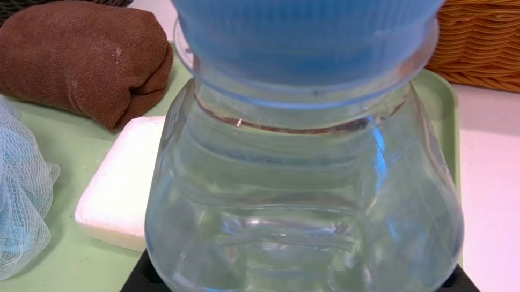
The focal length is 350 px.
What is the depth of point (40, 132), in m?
0.27
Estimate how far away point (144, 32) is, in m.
0.24
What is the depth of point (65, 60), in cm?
23.3
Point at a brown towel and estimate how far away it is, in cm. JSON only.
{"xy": [79, 59], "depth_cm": 23.1}
